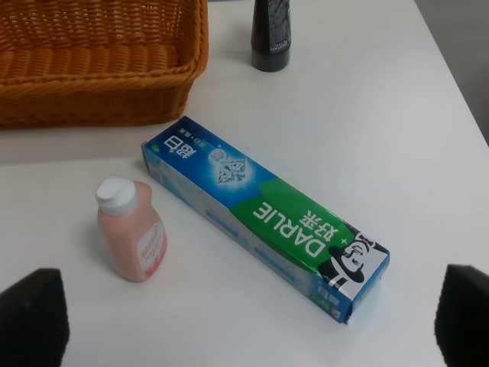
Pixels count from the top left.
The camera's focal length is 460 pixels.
**Camera's view: is leftward or rightward the way to push the toothpaste so it ends up touching the small pink bottle near (129, 229)?**
leftward

**Would a small move of the gripper to the camera's left take it farther from the small pink bottle near (129, 229)?**
no

**If a lamp at the camera lit two equally pale objects, which would get less light, the small pink bottle near (129, 229) or the dark green tube?**
the dark green tube

**If a lamp at the camera lit two equally pale objects, which would get less light, the small pink bottle near (129, 229) or the dark green tube?**
the dark green tube

